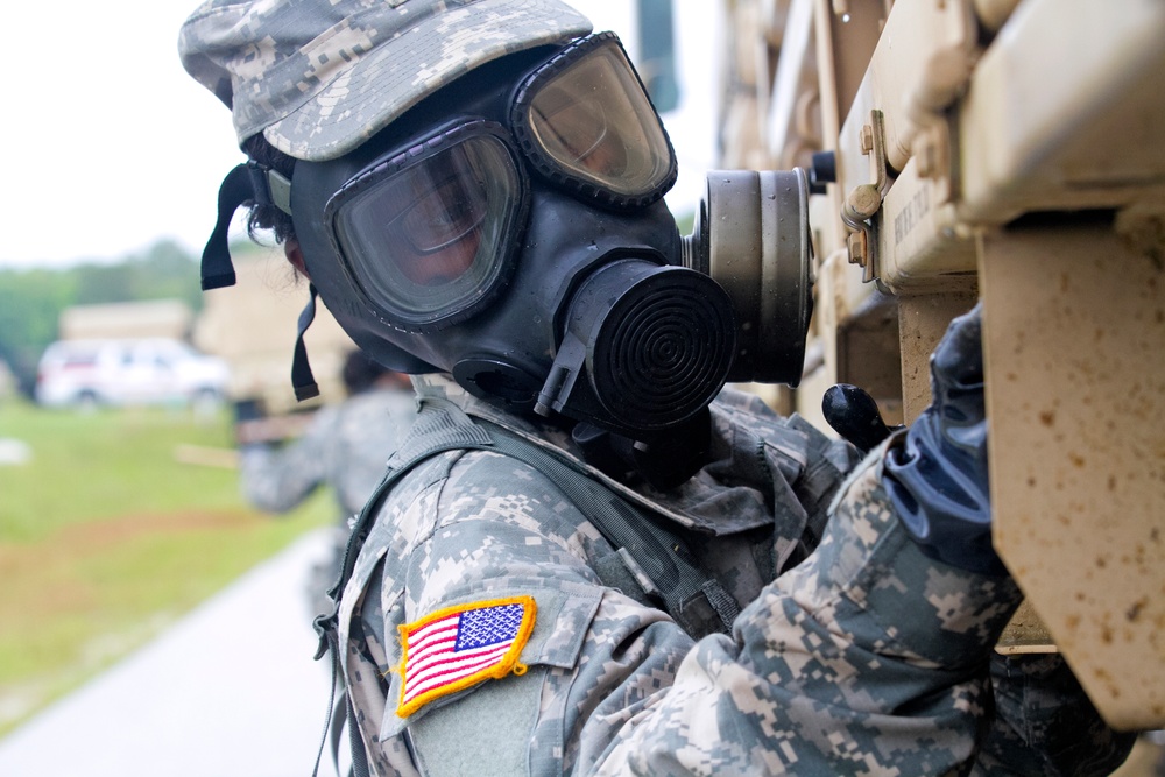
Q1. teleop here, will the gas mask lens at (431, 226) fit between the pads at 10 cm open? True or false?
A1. true

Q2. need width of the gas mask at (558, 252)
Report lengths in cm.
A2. approximately 19.1 cm

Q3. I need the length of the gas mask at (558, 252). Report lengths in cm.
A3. approximately 27.9 cm

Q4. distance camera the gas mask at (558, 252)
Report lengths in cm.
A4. approximately 84.7 cm

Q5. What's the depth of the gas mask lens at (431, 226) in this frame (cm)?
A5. approximately 86.4 cm

